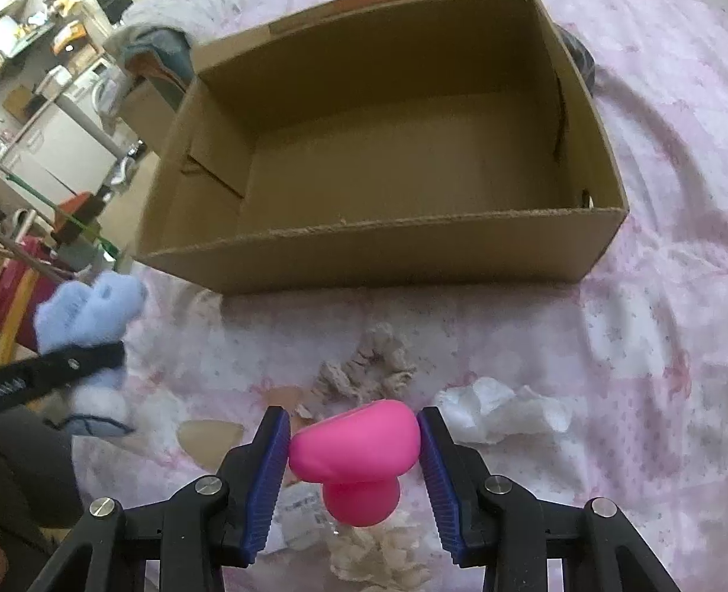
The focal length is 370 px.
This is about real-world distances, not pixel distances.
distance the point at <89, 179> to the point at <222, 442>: 277.0 centimeters
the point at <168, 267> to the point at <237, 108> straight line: 17.7 centimeters
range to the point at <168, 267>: 22.4 centimeters
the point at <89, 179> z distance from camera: 199.6 centimeters
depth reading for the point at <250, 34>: 32.9 centimeters
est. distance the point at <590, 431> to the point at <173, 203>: 30.5 centimeters
